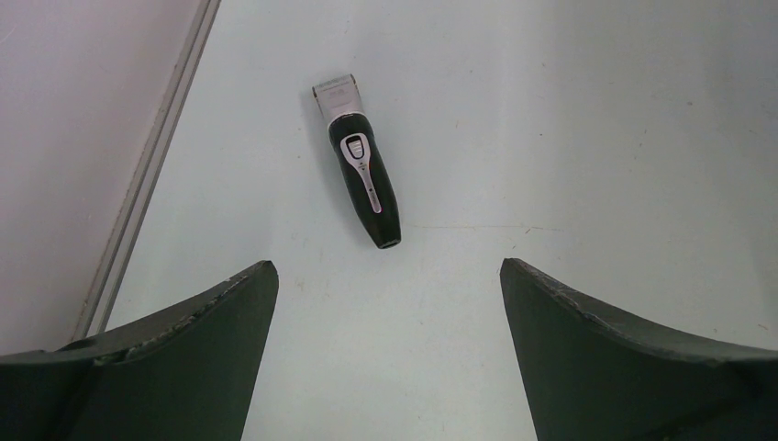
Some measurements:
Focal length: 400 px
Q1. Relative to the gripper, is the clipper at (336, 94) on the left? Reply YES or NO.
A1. YES.

